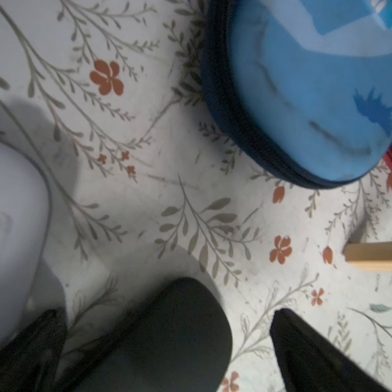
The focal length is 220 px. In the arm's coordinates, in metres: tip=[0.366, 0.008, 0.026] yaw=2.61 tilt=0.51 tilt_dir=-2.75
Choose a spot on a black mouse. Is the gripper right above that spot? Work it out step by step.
Black mouse: pixel (158, 338)
Where the gripper would land: (155, 300)
Offset right in the picture ≈ -0.004 m
Offset up in the picture ≈ -0.005 m
Picture right, in the arm's axes = (cos(yaw), sin(yaw)) = (cos(2.61), sin(2.61)) = (-0.862, 0.507)
Picture up, in the arm's axes = (-sin(yaw), cos(yaw)) = (-0.507, -0.862)
Move = offset right · picture right + offset up · picture up = -0.004 · (-0.862, 0.507) + (-0.005) · (-0.507, -0.862) = (0.006, 0.002) m
Target = tip + move = (0.366, 0.008) + (0.006, 0.002) = (0.372, 0.010) m
Length of the move = √(0.006² + 0.002²) = 0.006 m
Lined up (within 0.02 m)? 0.006 < 0.02, so yes
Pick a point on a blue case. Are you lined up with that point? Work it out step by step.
Blue case: pixel (327, 84)
Where the gripper would land: (155, 300)
Offset right in the picture ≈ 0.062 m
Offset up in the picture ≈ 0.092 m
Picture right, in the arm's axes = (cos(yaw), sin(yaw)) = (cos(2.61), sin(2.61)) = (-0.862, 0.507)
Picture up, in the arm's axes = (-sin(yaw), cos(yaw)) = (-0.507, -0.862)
Move = offset right · picture right + offset up · picture up = 0.062 · (-0.862, 0.507) + 0.092 · (-0.507, -0.862) = (-0.100, -0.048) m
Target = tip + move = (0.366, 0.008) + (-0.100, -0.048) = (0.266, -0.040) m
Length of the move = √((-0.100)² + (-0.048)²) = 0.111 m
Lined up (within 0.02 m)? 0.111 ≥ 0.02, so no
